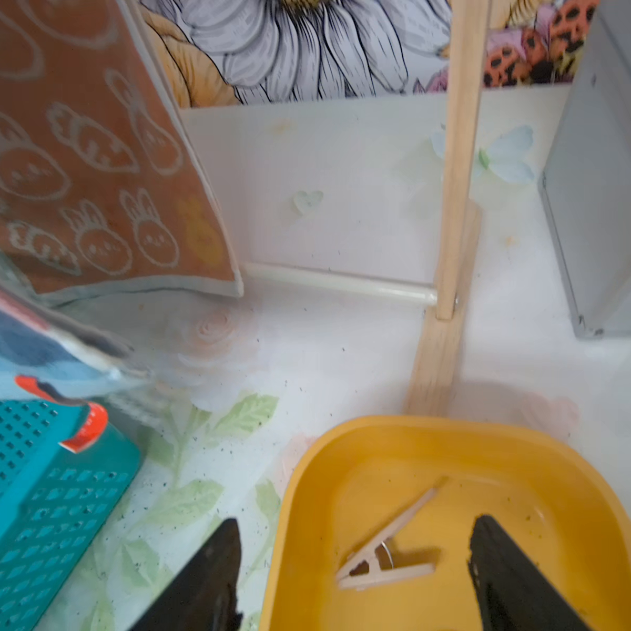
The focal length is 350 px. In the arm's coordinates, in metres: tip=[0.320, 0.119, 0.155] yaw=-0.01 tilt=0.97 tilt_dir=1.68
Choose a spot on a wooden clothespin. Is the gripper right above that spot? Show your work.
Wooden clothespin: pixel (393, 529)
Going straight down, the gripper lands at: (397, 534)
Gap right in the image ≈ -0.003 m
Gap up in the image ≈ 0.003 m
Image right, in the arm's axes = (cos(yaw), sin(yaw)) = (cos(-0.01), sin(-0.01)) = (1.000, -0.010)
Image up, in the arm's axes = (-sin(yaw), cos(yaw)) = (0.010, 1.000)
Move = gap right * image right + gap up * image up = -0.003 * (1.000, -0.010) + 0.003 * (0.010, 1.000) = (-0.003, 0.003) m
Goal = tip + move = (0.320, 0.119) + (-0.003, 0.003) = (0.317, 0.122) m
Length of the move = sqrt((-0.003)^2 + 0.003^2) = 0.004 m
Lined up (within 0.02 m)? 0.004 < 0.02, so yes
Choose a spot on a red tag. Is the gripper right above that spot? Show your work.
Red tag: pixel (84, 429)
Going straight down, the gripper lands at: (397, 534)
Gap right in the image ≈ -0.153 m
Gap up in the image ≈ 0.043 m
Image right, in the arm's axes = (cos(yaw), sin(yaw)) = (cos(-0.01), sin(-0.01)) = (1.000, -0.010)
Image up, in the arm's axes = (-sin(yaw), cos(yaw)) = (0.010, 1.000)
Move = gap right * image right + gap up * image up = -0.153 * (1.000, -0.010) + 0.043 * (0.010, 1.000) = (-0.153, 0.045) m
Goal = tip + move = (0.320, 0.119) + (-0.153, 0.045) = (0.167, 0.164) m
Length of the move = sqrt((-0.153)^2 + 0.045^2) = 0.159 m
Lined up (within 0.02 m)? 0.159 >= 0.02, so no
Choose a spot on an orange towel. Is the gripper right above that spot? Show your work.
Orange towel: pixel (24, 148)
Going straight down, the gripper lands at: (397, 534)
Gap right in the image ≈ -0.254 m
Gap up in the image ≈ 0.232 m
Image right, in the arm's axes = (cos(yaw), sin(yaw)) = (cos(-0.01), sin(-0.01)) = (1.000, -0.010)
Image up, in the arm's axes = (-sin(yaw), cos(yaw)) = (0.010, 1.000)
Move = gap right * image right + gap up * image up = -0.254 * (1.000, -0.010) + 0.232 * (0.010, 1.000) = (-0.252, 0.235) m
Goal = tip + move = (0.320, 0.119) + (-0.252, 0.235) = (0.068, 0.354) m
Length of the move = sqrt((-0.252)^2 + 0.235^2) = 0.345 m
Lined up (within 0.02 m)? 0.345 >= 0.02, so no
